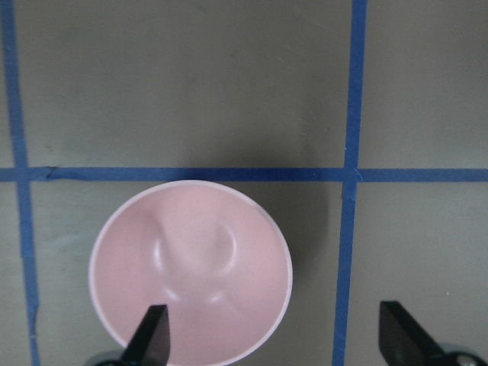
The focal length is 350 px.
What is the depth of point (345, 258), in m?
0.265
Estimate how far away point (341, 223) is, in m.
0.260
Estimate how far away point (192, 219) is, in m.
0.253
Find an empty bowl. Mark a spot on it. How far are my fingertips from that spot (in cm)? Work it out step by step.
Where the fingertips would meet: at (271, 311), depth ~ 16.0 cm
Empty bowl: at (191, 267), depth ~ 26.0 cm
Forward = object depth - fingertip depth = 26.0 - 16.0 = 10.0 cm
Right of the fingertips ~ -5.1 cm
Down from the fingertips ~ 0.3 cm
Distance = sqrt(forward**2 + right**2 + down**2) = sqrt(10.0**2 + (-5.1)**2 + 0.3**2) = 11.2 cm
